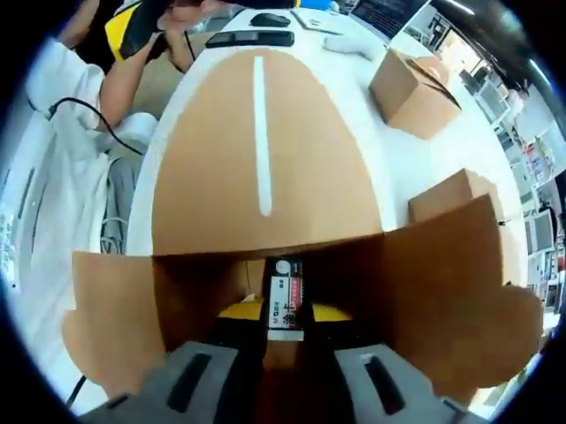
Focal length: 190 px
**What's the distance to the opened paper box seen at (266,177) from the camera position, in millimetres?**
63 millimetres

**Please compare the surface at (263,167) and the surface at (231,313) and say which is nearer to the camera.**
the surface at (263,167)

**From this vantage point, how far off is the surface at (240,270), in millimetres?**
132 millimetres

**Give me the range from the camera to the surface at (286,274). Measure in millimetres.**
121 millimetres

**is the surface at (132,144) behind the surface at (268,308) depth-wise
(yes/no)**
yes

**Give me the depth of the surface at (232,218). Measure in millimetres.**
61 millimetres

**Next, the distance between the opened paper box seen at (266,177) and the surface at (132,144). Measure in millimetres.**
400 millimetres

